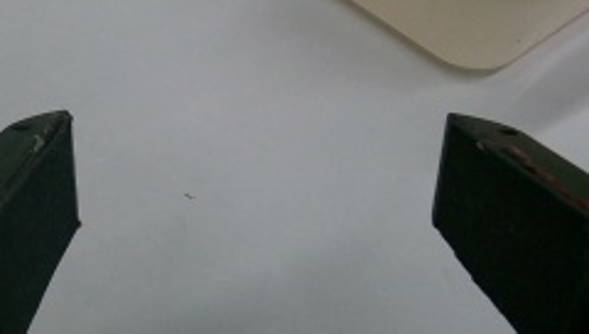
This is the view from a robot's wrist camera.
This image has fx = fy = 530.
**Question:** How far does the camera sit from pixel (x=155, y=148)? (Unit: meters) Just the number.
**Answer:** 0.21

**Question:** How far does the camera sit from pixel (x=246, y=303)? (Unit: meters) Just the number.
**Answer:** 0.18

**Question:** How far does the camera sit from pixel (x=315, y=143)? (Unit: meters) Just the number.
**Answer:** 0.22

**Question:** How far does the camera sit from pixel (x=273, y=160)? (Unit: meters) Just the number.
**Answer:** 0.21

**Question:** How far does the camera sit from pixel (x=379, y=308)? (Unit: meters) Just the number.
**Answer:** 0.18

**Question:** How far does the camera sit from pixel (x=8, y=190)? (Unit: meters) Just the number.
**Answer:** 0.07

